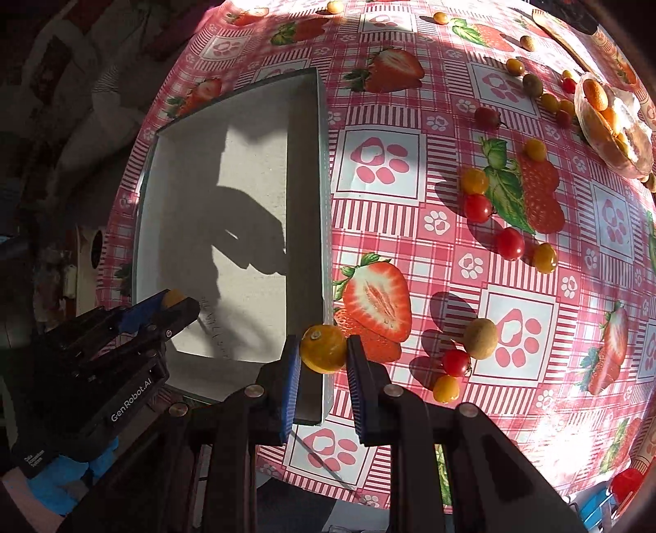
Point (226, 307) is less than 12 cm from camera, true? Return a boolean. False
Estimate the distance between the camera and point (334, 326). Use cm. It's about 11.6 cm away.
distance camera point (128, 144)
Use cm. Somewhere near 99.6 cm.
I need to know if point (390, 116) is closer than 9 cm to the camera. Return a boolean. False
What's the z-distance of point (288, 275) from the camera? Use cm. Roughly 20.0 cm from the viewpoint.
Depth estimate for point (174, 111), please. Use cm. The camera is 25.1 cm from point (174, 111).
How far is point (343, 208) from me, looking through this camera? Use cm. 19.3 cm from the camera.
